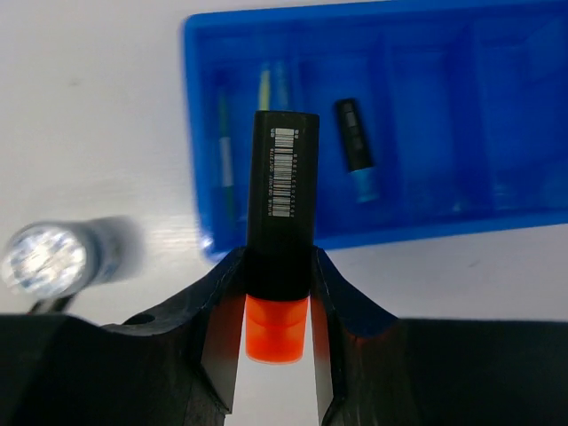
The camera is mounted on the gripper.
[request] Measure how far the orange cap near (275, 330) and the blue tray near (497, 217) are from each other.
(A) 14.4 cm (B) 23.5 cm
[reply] (B)
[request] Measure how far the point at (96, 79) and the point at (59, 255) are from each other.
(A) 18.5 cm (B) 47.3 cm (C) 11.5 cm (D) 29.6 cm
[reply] (A)
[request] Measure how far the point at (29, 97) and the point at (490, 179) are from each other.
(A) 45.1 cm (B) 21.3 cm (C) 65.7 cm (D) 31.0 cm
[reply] (A)
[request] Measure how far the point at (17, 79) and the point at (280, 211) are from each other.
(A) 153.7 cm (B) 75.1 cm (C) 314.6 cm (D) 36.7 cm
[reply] (D)
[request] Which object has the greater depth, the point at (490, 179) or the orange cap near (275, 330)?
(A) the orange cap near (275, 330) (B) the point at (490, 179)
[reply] (B)
